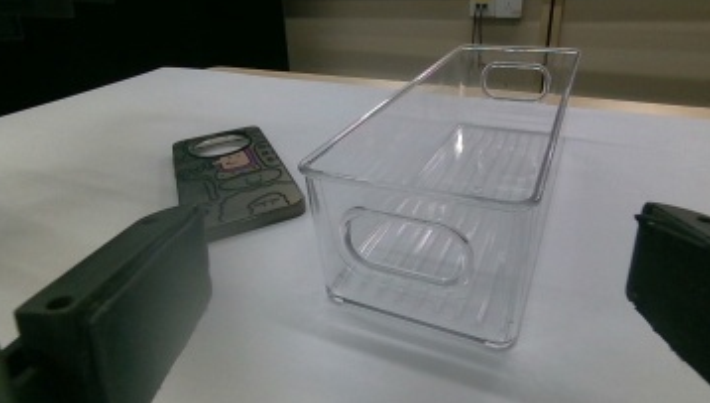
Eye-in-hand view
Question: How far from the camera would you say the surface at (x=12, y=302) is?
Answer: About 24.0 centimetres from the camera.

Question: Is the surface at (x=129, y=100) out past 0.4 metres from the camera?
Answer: yes

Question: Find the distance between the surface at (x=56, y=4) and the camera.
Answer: The depth is 23.1 centimetres.

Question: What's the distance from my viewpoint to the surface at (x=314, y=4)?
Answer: Estimated at 168.8 centimetres.

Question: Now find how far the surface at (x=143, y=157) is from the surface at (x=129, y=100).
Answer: 22.0 centimetres

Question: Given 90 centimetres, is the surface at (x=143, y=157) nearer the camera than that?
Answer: yes

